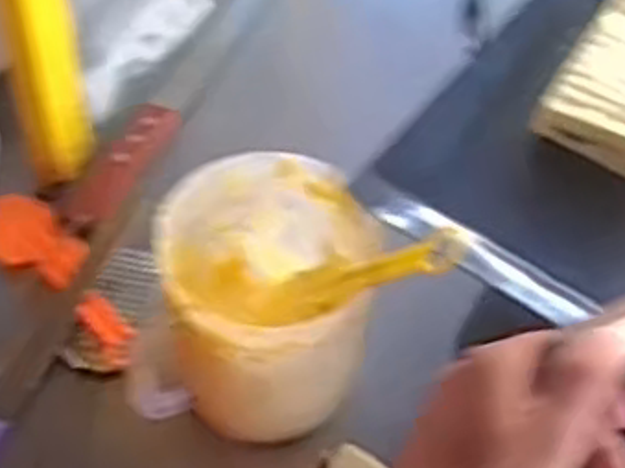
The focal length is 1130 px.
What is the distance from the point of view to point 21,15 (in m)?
0.69

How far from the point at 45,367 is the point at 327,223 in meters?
0.20

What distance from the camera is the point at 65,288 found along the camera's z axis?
768 millimetres

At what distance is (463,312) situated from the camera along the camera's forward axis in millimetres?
751

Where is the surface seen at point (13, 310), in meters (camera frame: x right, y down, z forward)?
(-0.199, 0.050, 0.759)

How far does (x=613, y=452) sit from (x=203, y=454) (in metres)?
0.32

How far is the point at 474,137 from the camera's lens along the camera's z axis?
69.5 cm

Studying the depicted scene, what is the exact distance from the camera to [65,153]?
0.80 m

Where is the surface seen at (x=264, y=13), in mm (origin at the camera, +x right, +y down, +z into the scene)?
(-42, -195, 991)

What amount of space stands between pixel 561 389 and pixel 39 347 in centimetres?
40.0

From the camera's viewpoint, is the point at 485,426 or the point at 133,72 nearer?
the point at 485,426

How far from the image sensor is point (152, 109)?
2.837 feet

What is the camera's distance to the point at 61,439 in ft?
2.33

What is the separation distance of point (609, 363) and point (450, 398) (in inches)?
2.78

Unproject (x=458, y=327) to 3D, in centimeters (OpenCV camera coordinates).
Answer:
(9.6, 6.1, 75.1)

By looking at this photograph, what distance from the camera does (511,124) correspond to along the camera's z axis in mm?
702

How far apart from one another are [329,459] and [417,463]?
23.5cm

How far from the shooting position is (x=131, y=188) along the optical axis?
81.8 centimetres

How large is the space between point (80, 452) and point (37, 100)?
0.23 metres
